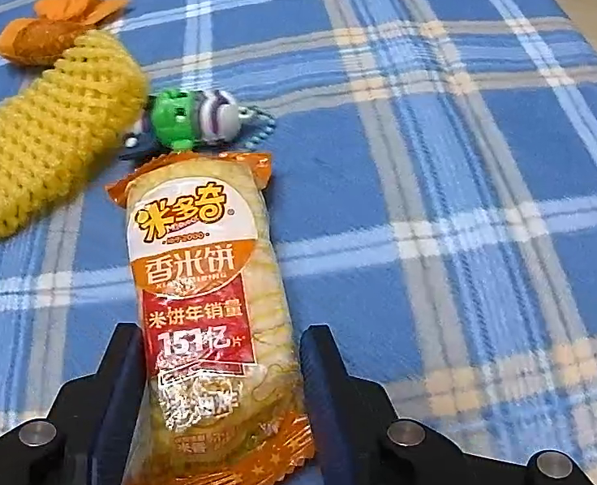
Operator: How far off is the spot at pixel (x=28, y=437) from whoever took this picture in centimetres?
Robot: 6.9
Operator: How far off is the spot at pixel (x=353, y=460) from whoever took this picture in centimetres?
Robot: 7.5
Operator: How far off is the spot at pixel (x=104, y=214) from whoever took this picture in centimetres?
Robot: 16.4
